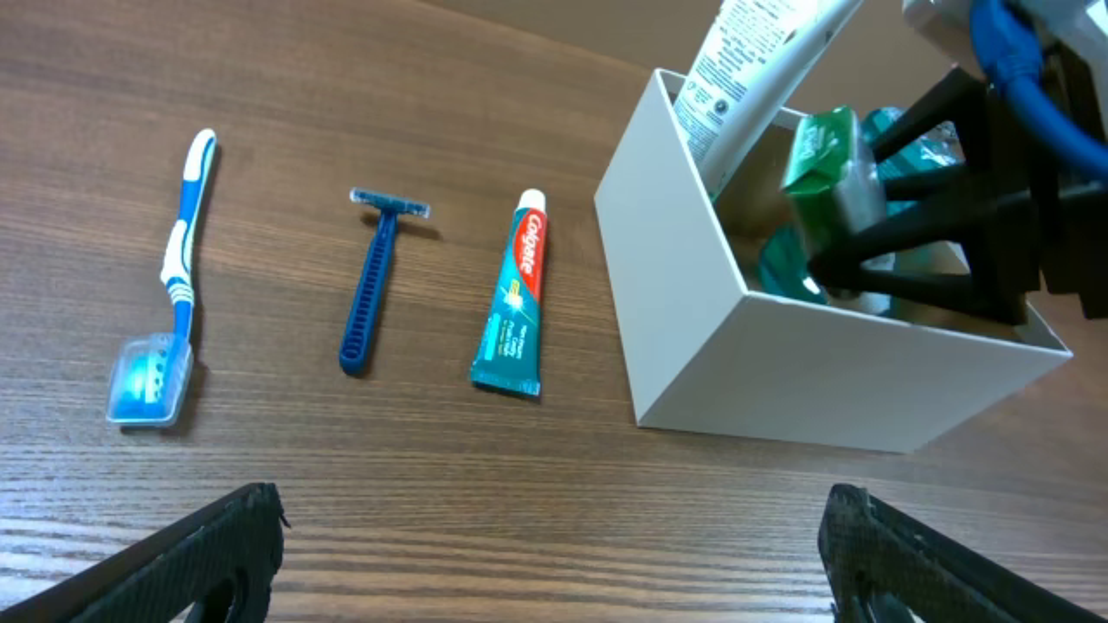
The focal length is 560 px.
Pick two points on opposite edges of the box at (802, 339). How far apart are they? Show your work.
Physical size ≈ 24.7 cm
Edge pixels: (606, 174), (924, 442)
Apparent size = √((924 − 606)² + (442 − 174)²) = 416 px
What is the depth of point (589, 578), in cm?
22.9
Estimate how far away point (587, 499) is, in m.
0.25
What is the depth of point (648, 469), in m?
0.27
